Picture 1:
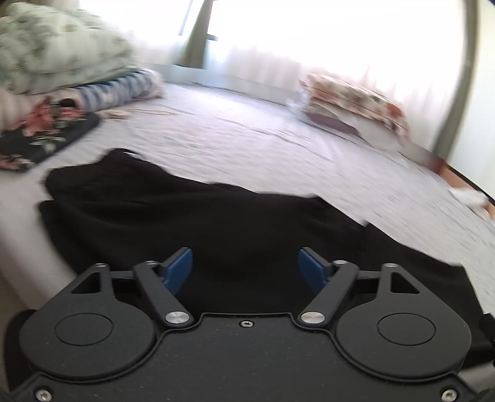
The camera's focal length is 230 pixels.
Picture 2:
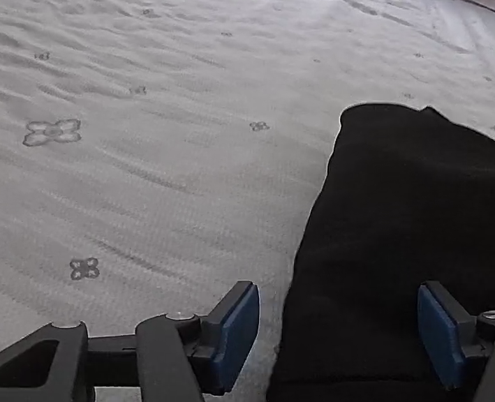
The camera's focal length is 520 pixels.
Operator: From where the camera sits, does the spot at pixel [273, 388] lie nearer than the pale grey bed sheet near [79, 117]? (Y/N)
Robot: Y.
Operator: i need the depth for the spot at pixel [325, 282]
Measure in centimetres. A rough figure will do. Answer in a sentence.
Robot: The spot at pixel [325, 282] is at a depth of 17 cm.
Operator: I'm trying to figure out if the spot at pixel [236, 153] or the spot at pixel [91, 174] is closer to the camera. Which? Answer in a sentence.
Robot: In the depth comparison of the spot at pixel [236, 153] and the spot at pixel [91, 174], the closer one is the spot at pixel [91, 174].
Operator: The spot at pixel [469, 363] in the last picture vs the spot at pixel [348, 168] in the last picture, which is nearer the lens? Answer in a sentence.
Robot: Of the spot at pixel [469, 363] in the last picture and the spot at pixel [348, 168] in the last picture, nearest the camera position is the spot at pixel [469, 363] in the last picture.
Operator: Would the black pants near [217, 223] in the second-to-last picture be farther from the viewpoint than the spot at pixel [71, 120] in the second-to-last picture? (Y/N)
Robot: N.
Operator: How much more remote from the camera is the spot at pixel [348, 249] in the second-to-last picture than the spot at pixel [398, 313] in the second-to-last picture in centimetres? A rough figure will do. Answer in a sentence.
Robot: The depth of the spot at pixel [348, 249] in the second-to-last picture exceeds that of the spot at pixel [398, 313] in the second-to-last picture by 21 cm.
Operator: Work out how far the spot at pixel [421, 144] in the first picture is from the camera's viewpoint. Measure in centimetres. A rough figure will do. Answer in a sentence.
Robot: The camera's distance to the spot at pixel [421, 144] in the first picture comes out to 148 cm.
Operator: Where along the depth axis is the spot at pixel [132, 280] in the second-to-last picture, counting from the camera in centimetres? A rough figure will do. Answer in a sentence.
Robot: Relative to the camera, the spot at pixel [132, 280] in the second-to-last picture sits at a depth of 8 cm.
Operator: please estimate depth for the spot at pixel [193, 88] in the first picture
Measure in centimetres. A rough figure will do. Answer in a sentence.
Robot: The spot at pixel [193, 88] in the first picture lies at roughly 143 cm from the camera.
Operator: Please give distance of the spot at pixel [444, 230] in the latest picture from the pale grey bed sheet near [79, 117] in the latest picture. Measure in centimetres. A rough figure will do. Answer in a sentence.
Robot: Measured point to point, the spot at pixel [444, 230] in the latest picture and the pale grey bed sheet near [79, 117] in the latest picture are 21 cm apart.
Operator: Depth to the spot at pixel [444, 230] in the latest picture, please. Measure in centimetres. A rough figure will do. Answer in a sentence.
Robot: Measured from the camera, the spot at pixel [444, 230] in the latest picture is 18 cm away.
